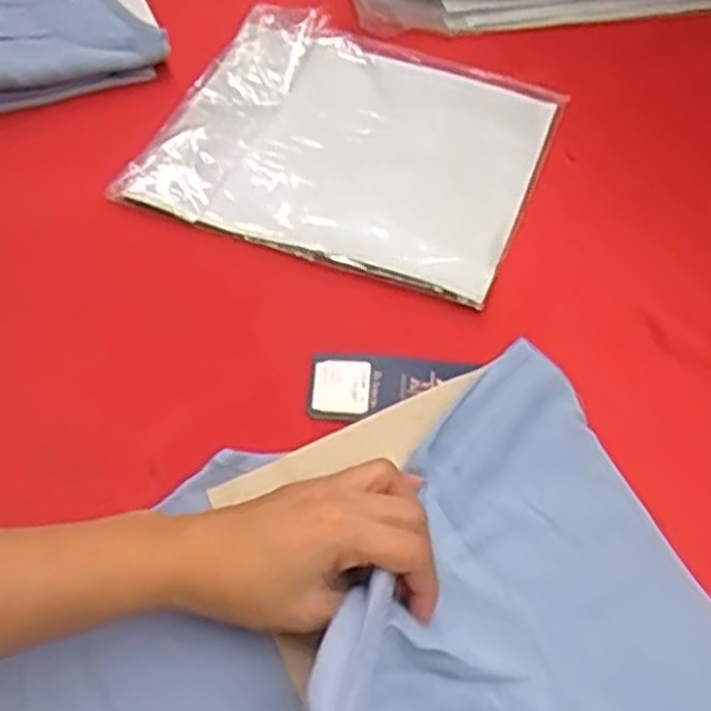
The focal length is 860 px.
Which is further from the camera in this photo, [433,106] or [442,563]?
[433,106]

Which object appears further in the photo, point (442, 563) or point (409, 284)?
point (409, 284)

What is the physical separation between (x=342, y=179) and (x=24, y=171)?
0.744 feet

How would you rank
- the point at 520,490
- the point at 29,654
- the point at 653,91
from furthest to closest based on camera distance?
the point at 653,91 → the point at 520,490 → the point at 29,654

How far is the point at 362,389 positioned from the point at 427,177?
0.175m

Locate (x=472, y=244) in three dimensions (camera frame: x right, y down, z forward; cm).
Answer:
(7.7, -7.2, 56.5)

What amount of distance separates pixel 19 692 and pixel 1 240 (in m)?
0.309

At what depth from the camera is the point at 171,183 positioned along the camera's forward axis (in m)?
0.588

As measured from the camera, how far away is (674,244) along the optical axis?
57.1 cm

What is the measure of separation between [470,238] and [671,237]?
13.5cm

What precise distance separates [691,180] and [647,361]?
15.4cm

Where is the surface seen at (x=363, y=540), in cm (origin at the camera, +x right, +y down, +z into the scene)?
(0.4, 8.6, 39.7)

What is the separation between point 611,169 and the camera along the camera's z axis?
0.606 metres

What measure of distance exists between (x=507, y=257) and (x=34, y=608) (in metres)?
0.348

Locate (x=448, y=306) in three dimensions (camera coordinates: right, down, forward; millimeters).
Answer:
(58, -31, 533)

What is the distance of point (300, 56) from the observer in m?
0.671

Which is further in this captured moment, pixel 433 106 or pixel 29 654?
pixel 433 106

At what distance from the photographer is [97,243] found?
0.576 meters

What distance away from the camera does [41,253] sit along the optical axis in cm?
57.7

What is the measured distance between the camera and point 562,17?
0.725 metres

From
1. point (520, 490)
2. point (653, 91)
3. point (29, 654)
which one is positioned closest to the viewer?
point (29, 654)

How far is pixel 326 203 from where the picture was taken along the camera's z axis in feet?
1.951

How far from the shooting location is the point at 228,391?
1.643ft
